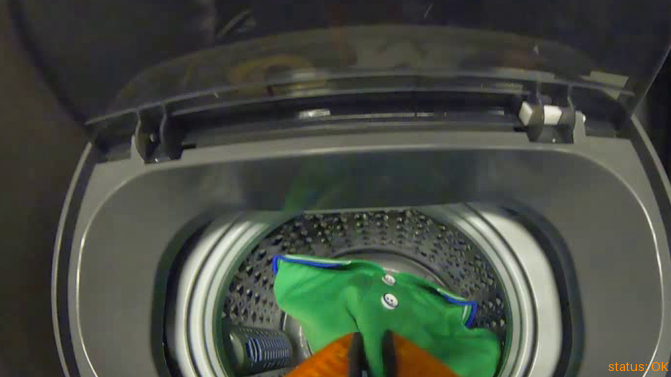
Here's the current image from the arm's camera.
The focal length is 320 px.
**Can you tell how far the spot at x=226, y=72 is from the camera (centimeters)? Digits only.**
14.0

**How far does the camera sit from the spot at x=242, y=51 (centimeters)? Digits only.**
13.0

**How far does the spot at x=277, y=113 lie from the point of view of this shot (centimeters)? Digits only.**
16.6

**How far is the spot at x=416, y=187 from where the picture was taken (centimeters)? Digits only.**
17.0

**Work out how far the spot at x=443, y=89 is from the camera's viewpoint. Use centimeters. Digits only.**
14.7

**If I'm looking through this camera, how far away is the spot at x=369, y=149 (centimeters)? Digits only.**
14.6

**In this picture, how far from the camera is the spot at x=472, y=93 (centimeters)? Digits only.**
14.7

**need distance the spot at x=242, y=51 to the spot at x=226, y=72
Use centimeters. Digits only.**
1.6

